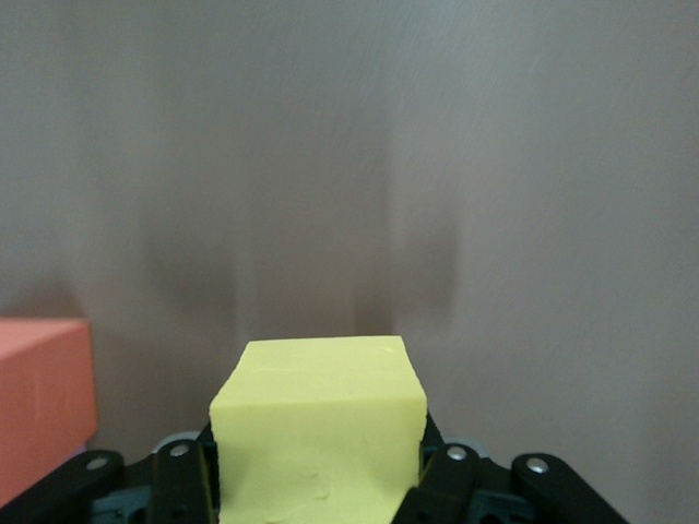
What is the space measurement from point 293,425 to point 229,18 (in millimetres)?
173

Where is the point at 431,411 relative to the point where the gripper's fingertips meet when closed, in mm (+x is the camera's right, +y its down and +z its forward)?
(48, 8, 40)

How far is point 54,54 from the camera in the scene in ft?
0.631

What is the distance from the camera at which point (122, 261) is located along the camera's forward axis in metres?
0.203

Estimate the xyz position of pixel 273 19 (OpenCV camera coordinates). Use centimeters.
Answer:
(-3.5, -10.9, 18.5)

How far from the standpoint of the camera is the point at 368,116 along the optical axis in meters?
0.188

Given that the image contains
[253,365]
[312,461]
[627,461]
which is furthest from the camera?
[627,461]

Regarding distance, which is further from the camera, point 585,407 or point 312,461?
point 585,407

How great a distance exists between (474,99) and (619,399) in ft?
0.507

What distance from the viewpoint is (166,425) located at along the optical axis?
0.213 meters

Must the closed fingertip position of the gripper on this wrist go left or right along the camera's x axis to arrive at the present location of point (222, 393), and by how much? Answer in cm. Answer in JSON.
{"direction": "left", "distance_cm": 3.0}

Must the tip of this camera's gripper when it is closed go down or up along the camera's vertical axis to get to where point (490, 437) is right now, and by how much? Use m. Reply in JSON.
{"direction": "down", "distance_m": 0.020}

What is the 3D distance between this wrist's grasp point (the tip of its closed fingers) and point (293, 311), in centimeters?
5.8

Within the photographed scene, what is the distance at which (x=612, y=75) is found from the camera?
0.593 feet

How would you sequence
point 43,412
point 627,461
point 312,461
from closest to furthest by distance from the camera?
point 312,461 < point 43,412 < point 627,461

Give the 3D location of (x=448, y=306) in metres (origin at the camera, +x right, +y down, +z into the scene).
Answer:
(0.044, 0.018, 0.197)

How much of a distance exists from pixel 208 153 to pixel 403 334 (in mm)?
124

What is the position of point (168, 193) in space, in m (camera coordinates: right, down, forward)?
(-0.086, -0.034, 0.198)

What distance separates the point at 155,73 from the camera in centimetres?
19.1

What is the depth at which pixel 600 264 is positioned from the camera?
0.627 feet

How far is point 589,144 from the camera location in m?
0.185

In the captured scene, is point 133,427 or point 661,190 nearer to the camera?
point 661,190

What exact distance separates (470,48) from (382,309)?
0.399 feet

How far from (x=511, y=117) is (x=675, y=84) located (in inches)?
2.74

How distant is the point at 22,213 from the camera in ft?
0.665

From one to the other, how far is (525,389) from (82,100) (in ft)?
0.813

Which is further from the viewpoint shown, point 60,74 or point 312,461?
point 60,74
